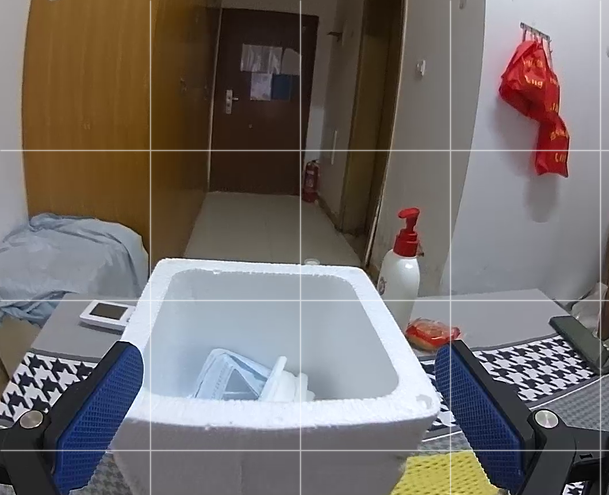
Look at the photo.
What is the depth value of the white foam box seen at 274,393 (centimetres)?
26.7
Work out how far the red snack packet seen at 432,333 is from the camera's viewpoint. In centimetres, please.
46.5
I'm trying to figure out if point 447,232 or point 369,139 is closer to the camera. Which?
point 447,232
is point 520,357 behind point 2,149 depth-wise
No.
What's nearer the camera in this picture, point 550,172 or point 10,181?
point 10,181
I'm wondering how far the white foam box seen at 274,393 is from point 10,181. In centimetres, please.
140.7
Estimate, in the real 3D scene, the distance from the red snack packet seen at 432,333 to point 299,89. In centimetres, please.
358.2
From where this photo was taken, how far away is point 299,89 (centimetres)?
354.2
